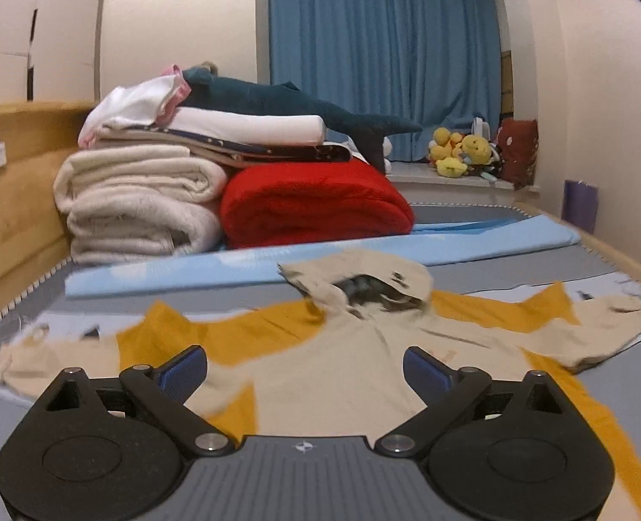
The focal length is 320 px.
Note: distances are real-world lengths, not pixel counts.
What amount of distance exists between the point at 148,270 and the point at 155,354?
40.2cm

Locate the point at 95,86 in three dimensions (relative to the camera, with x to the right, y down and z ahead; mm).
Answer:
(-1099, -888, 1100)

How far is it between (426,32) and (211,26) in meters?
1.46

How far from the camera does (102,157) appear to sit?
80.4 cm

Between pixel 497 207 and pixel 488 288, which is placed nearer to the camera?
pixel 488 288

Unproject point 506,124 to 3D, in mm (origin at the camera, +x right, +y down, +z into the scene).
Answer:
(1078, -791, 1485)

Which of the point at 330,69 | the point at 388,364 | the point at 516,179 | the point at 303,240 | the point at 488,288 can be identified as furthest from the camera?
the point at 330,69

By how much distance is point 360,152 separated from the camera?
1093 mm

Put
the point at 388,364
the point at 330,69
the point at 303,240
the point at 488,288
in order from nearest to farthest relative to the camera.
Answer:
the point at 388,364, the point at 488,288, the point at 303,240, the point at 330,69

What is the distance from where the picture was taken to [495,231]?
103.6 centimetres

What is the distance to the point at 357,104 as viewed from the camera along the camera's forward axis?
6.242 ft

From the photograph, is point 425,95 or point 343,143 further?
point 425,95

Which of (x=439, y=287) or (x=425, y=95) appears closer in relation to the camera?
(x=439, y=287)

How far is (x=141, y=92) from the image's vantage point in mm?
827

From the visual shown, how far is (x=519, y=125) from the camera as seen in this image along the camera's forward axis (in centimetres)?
135.7

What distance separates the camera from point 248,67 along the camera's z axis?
118.8cm

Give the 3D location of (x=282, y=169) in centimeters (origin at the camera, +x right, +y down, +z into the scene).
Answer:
(-11.0, -26.4, 89.4)

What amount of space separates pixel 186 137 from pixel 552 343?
42.23 inches

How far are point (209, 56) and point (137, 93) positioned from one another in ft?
1.59

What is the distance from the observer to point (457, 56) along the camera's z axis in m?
1.76

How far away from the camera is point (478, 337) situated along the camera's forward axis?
52.8 cm

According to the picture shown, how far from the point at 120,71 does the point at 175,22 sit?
1.181 feet

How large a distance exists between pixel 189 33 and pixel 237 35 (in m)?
0.23
